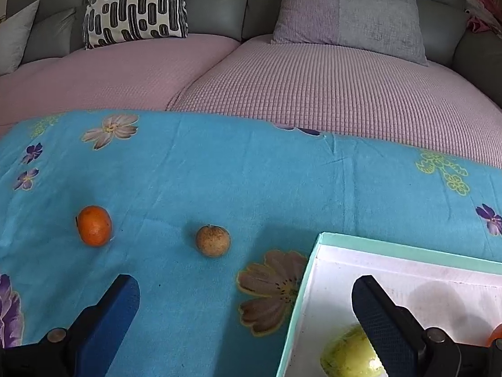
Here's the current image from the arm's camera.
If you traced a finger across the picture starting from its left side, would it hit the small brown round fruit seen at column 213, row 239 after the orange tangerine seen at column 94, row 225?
Yes.

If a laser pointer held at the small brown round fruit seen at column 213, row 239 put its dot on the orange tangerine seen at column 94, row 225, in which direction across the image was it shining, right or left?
Left.

